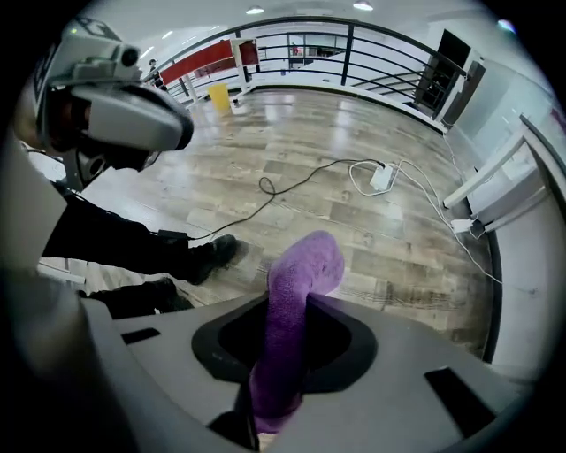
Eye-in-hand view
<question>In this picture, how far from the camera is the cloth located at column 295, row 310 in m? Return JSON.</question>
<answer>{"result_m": 0.078}</answer>
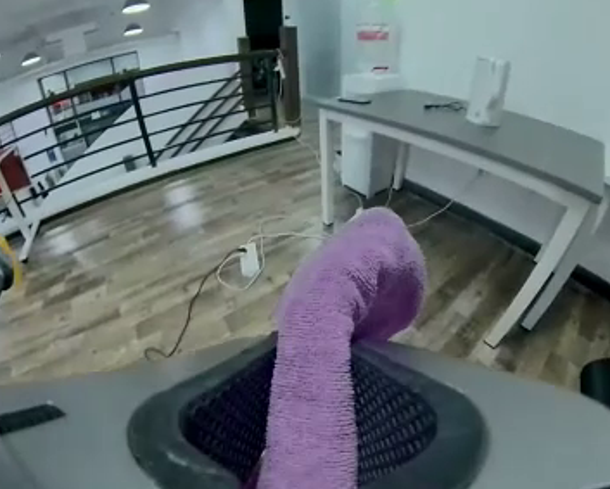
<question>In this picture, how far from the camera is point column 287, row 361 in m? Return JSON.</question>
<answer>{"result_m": 0.088}</answer>
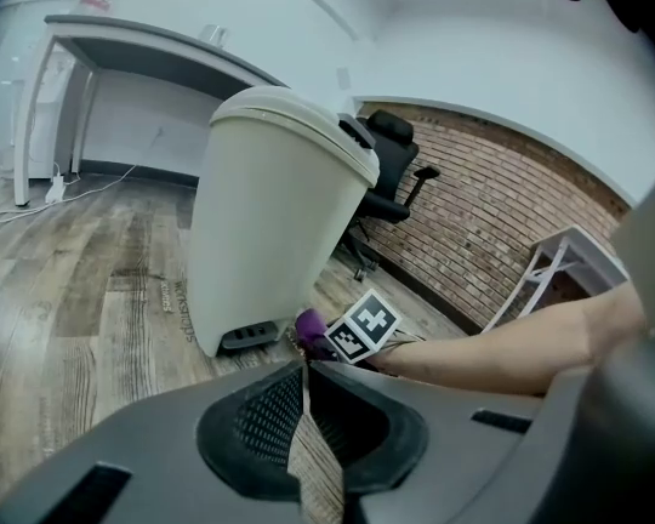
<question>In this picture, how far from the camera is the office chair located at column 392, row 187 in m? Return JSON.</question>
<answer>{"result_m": 1.237}</answer>
